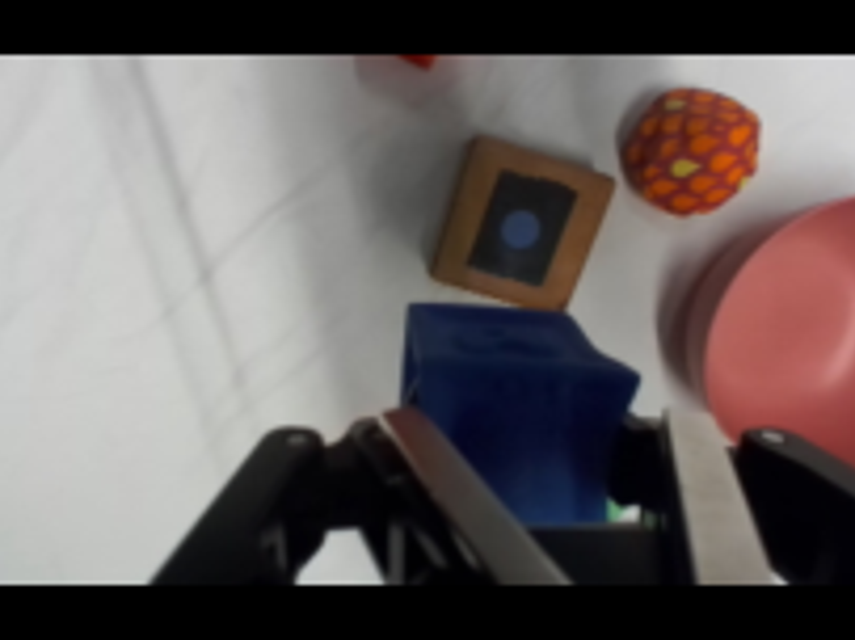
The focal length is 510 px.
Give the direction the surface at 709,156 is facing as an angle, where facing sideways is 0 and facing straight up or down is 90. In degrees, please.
72°
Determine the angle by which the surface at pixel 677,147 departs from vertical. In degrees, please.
56°
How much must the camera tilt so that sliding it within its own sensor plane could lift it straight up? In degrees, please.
76°
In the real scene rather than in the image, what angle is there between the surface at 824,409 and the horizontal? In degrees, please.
21°
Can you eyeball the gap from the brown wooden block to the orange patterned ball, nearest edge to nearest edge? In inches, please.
0.7 inches
